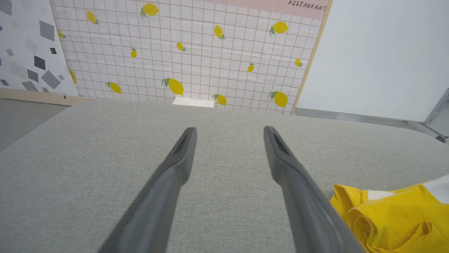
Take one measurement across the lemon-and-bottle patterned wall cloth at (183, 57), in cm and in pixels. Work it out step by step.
True size ≈ 125.9 cm
Edge pixels: (65, 57), (309, 57)
Size in pixels = 309 - 65 = 244 px
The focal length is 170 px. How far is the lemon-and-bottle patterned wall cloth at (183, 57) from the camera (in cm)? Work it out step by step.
Distance = focal length × true size / size in pixels = 170 × 125.9 / 244 = 87.7 cm
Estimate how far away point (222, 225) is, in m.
0.200
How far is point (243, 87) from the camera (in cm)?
94.1
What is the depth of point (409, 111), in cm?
120.3
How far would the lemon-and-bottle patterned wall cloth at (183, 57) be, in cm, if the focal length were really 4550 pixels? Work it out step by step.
Distance = focal length × true size / size in pixels = 4550 × 125.9 / 244 = 2347.7 cm
